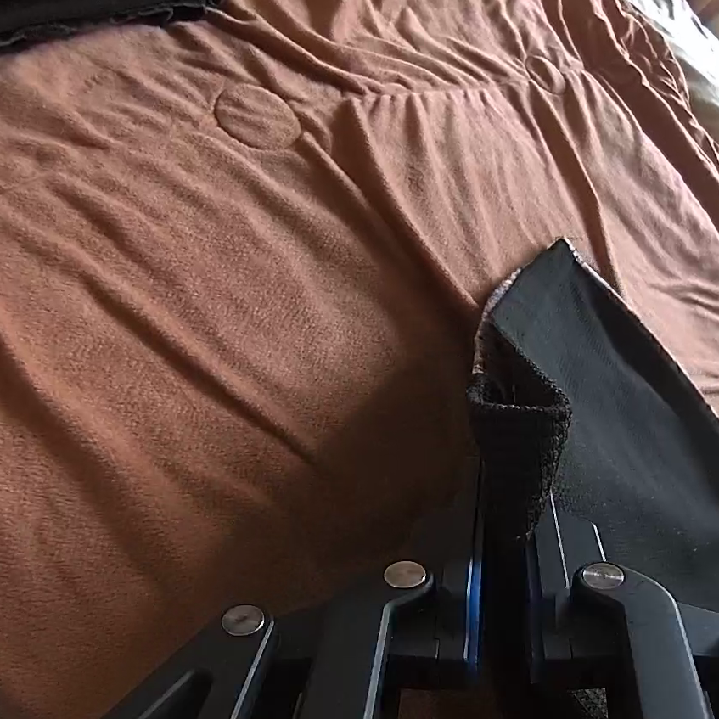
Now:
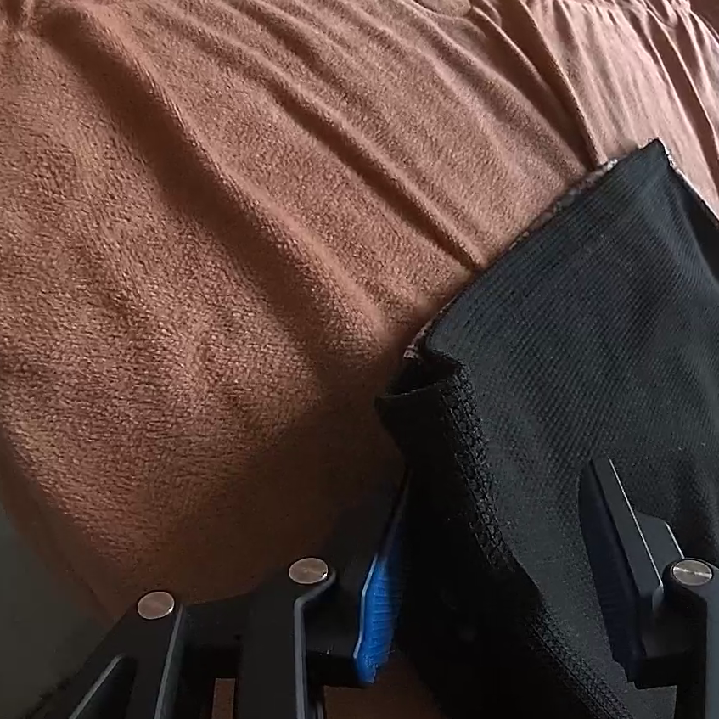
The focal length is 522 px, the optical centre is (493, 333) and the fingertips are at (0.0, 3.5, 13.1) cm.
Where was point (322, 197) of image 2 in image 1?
[125, 386]
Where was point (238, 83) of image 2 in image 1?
[55, 281]
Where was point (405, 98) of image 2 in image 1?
[212, 262]
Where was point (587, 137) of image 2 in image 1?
[425, 252]
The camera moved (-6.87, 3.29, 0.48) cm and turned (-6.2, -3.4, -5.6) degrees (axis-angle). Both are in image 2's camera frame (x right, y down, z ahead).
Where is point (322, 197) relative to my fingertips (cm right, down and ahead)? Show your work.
In image 1: (125, 386)
Lens distortion: too large to triangulate
Depth by eye ~ 15.6 cm
Right of the camera ~ -5.5 cm
Down from the camera ~ -4.3 cm
Offset = (right, down, depth) - fingertips = (-5.5, -4.3, 15.6) - (0.0, 3.5, 13.1) = (-5.5, -7.8, 2.5) cm
Between the fingers? no
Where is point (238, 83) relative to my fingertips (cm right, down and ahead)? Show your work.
In image 1: (55, 281)
Lens distortion: too large to triangulate
Depth by eye ~ 14.6 cm
Right of the camera ~ -8.6 cm
Down from the camera ~ -8.4 cm
Offset = (right, down, depth) - fingertips = (-8.6, -8.4, 14.6) - (0.0, 3.5, 13.1) = (-8.6, -11.9, 1.5) cm
Between the fingers? no
